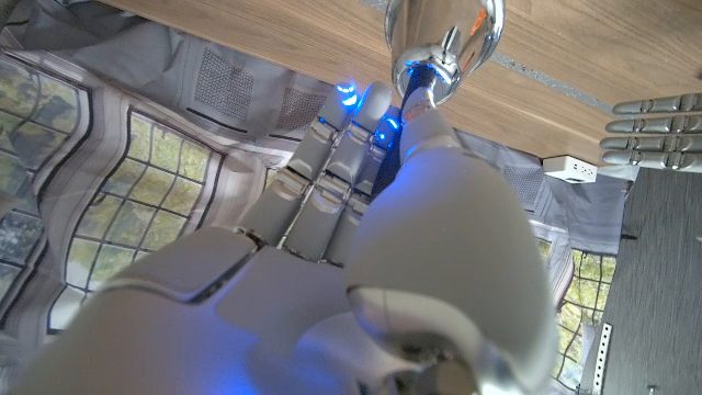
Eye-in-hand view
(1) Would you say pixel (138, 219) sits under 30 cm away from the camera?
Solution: No.
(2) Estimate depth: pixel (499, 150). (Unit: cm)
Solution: Roughly 75.0 cm.
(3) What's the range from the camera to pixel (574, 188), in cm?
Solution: Roughly 80.6 cm.
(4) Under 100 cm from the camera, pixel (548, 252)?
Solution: Yes.
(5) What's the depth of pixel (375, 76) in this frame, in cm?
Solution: Roughly 52.4 cm.
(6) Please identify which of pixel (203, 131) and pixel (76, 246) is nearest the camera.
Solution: Pixel (76, 246).
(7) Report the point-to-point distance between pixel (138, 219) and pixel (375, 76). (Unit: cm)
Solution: Roughly 51.8 cm.
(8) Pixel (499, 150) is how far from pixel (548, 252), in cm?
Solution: Roughly 33.9 cm.
